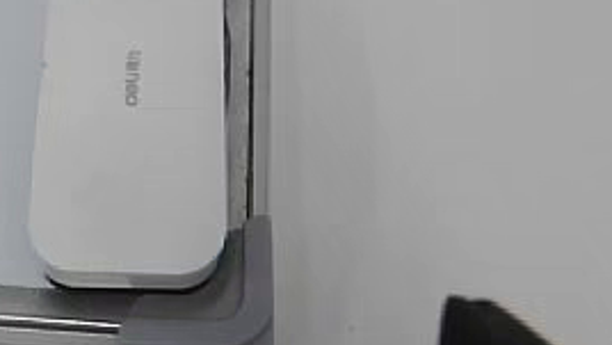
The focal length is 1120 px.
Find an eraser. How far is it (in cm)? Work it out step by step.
Pixel: (131, 119)
Endpoints: (35, 119), (224, 124)
Size in pixels = √((224 − 35)² + (124 − 119)²) = 189 px
Actual size ≈ 6.1 cm
Depth = focal length × actual size ÷ size in pixels = 1120 × 6.1 ÷ 189 = 36.1 cm
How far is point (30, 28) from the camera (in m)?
0.42
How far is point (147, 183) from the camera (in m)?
0.34
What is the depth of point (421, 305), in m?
0.36
